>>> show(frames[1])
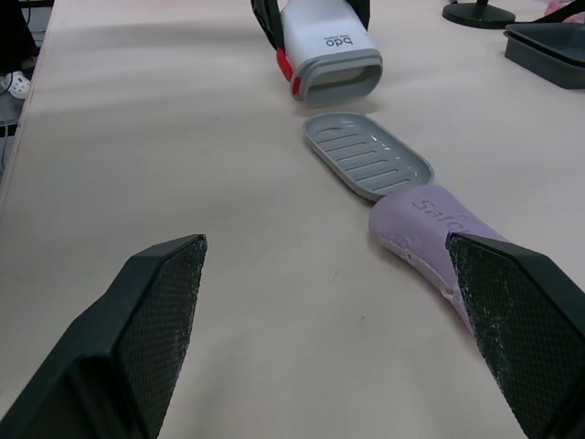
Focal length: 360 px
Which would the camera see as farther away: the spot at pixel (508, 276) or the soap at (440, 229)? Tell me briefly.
It would be the soap at (440, 229).
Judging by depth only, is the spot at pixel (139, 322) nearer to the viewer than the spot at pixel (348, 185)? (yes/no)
Yes.
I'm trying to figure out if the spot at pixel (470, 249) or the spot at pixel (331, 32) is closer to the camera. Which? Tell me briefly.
The spot at pixel (470, 249) is nearer.
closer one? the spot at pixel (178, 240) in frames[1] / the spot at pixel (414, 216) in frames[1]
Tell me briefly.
Going with the spot at pixel (178, 240) in frames[1].
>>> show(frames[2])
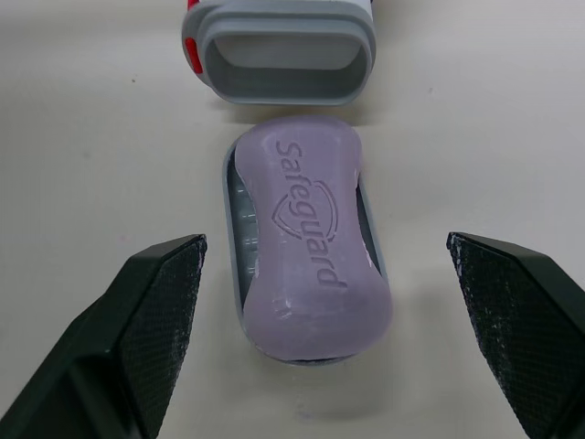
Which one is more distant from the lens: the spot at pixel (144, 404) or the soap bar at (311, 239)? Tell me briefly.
I think the soap bar at (311, 239).
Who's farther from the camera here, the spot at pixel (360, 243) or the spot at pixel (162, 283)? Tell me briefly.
The spot at pixel (360, 243).
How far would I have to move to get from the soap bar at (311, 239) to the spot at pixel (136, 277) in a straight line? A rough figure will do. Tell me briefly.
roughly 58 mm
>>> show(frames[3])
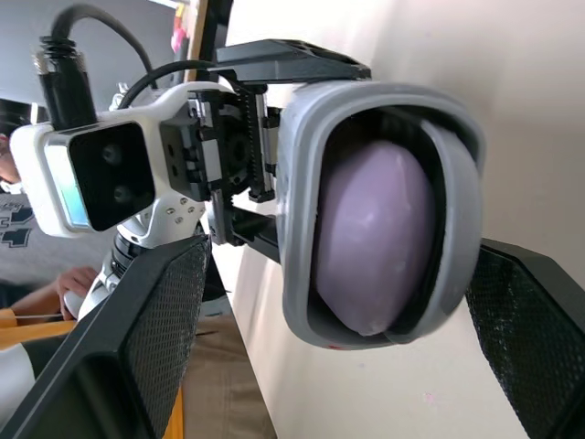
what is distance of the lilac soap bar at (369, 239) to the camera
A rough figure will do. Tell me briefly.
Somewhere near 63 mm.
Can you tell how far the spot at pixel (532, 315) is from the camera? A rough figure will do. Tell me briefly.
65 mm.
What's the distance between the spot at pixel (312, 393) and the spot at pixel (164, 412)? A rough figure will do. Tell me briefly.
The distance is about 183 mm.
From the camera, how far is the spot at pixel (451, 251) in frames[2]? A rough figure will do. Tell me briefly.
I'd estimate 102 mm.
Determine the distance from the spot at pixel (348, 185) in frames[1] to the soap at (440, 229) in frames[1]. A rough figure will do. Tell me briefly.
Estimated: 70 mm.
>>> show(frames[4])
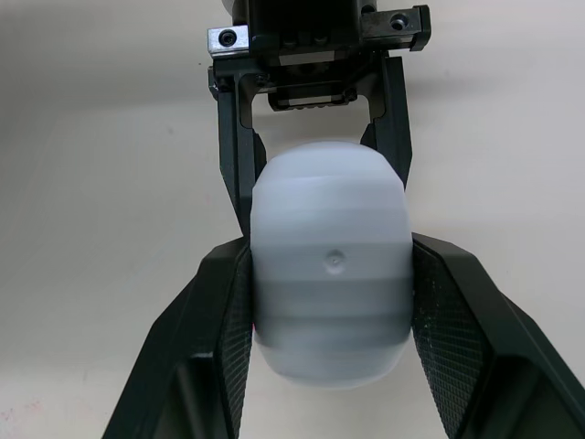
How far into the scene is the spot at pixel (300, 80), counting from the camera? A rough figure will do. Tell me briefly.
It's roughly 154 mm from the lens.
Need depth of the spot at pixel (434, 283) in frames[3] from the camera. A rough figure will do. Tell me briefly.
Depth: 69 mm.
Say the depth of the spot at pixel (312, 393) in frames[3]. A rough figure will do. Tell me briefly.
Its depth is about 231 mm.
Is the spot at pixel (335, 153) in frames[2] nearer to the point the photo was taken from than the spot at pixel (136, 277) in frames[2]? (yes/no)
No.
